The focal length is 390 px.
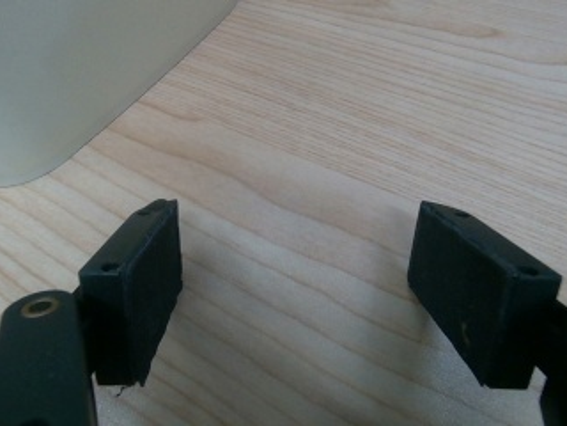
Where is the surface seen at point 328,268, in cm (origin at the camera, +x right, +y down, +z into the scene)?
(1.2, 1.6, 10.9)

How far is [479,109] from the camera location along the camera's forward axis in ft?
0.464

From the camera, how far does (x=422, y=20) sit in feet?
0.543

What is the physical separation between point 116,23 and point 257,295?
92mm

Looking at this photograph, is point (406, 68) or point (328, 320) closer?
point (328, 320)

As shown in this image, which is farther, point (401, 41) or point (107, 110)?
point (401, 41)

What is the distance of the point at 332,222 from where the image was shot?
0.116 m

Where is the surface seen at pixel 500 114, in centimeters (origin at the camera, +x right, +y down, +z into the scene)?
(7.6, -3.5, 14.0)

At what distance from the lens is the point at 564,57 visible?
6.16 inches

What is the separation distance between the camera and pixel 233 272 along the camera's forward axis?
0.107 meters

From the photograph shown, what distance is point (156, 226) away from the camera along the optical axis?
7.7cm

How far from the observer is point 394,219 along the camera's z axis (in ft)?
0.386

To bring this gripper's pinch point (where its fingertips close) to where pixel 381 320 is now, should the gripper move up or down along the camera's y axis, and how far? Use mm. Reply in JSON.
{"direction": "down", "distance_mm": 22}

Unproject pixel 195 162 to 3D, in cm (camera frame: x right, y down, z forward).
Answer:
(-2.9, -1.7, 12.5)

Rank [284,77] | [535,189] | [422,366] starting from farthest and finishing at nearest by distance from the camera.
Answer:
[284,77] > [535,189] > [422,366]

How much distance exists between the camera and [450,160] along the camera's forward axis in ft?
0.424

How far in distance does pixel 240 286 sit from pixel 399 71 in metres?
0.103

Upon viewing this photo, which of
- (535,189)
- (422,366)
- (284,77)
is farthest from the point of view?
(284,77)

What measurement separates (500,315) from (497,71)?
11.9 cm

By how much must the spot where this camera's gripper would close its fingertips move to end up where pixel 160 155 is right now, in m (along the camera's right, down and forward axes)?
(-0.042, -0.026, 0.013)

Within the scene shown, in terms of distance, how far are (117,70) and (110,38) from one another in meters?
0.011

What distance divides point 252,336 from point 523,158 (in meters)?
0.105

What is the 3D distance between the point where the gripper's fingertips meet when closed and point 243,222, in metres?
0.014

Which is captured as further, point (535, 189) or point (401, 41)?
point (401, 41)

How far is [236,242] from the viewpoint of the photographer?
0.111 metres

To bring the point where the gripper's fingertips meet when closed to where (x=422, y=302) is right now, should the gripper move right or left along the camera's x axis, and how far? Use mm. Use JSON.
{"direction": "right", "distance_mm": 34}
